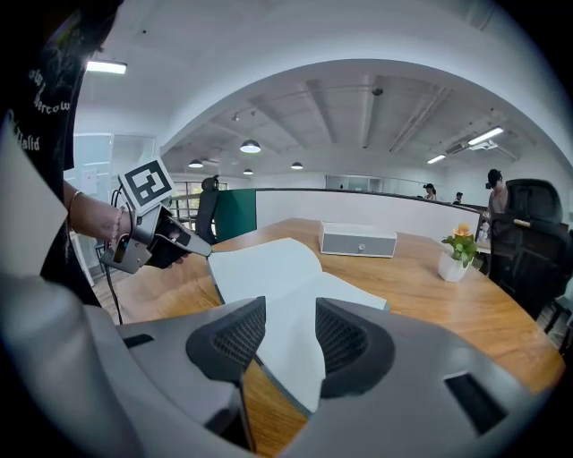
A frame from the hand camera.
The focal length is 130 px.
Query: What's the camera depth reading for the surface at (239, 193)?
Result: 125 centimetres.
Query: Which one is closer to the lens, the surface at (303, 224) or the surface at (369, 243), in this image?
Result: The surface at (369, 243).
Query: Is the surface at (213, 263) nearer the camera than the surface at (311, 111), or is it the reverse?
Result: The surface at (213, 263).
Query: Need depth of the surface at (379, 184) from the camera.
Result: 459 centimetres.
